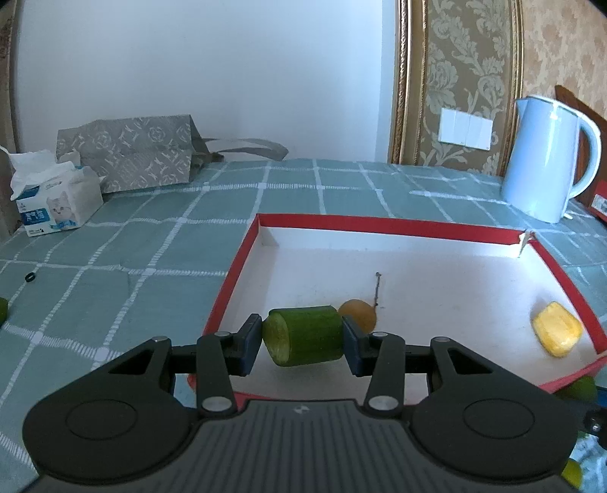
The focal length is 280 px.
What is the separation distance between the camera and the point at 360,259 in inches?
10.55

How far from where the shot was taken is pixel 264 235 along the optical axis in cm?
28.3

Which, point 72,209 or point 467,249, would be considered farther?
point 72,209

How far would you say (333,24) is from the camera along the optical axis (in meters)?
0.54

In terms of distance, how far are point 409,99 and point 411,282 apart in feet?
1.72

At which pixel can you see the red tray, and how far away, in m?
(379,223), 0.275 m

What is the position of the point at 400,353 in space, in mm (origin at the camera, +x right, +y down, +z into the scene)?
(32, 33, 85)

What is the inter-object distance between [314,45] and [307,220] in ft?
1.87

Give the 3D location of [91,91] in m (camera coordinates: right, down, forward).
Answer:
(-0.618, -0.477, 0.563)

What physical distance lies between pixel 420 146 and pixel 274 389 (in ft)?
2.19

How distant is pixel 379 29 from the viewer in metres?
0.55

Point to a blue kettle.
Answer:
(546, 159)

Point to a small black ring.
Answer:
(30,277)

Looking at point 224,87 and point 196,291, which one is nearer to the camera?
point 196,291

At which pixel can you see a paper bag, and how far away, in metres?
(129, 151), 0.404 metres

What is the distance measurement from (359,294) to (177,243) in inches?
7.95

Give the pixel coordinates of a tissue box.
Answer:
(57, 201)

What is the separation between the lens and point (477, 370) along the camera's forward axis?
0.236 ft

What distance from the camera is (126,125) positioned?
379 mm

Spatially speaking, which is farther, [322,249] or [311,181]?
[311,181]

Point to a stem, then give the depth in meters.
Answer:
(376, 296), 0.225 meters

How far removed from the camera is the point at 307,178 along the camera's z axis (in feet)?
1.53

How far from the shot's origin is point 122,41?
500mm
